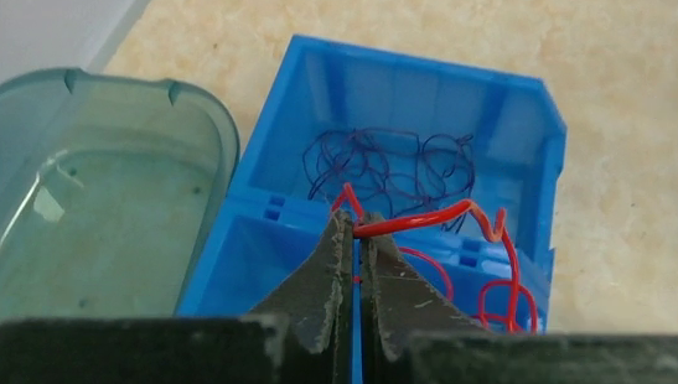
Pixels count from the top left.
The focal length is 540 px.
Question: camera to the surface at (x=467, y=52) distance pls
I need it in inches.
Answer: Depth: 21.9 inches.

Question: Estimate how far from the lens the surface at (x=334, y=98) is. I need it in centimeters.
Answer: Somewhere near 48.3 centimeters.

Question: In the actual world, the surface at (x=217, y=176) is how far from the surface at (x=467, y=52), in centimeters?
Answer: Straight line: 29.9 centimeters.

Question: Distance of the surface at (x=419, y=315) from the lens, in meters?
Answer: 0.081 meters, roughly.

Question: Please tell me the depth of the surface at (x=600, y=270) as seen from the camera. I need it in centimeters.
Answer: It's about 44.9 centimeters away.

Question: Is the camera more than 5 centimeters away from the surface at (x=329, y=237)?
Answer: yes

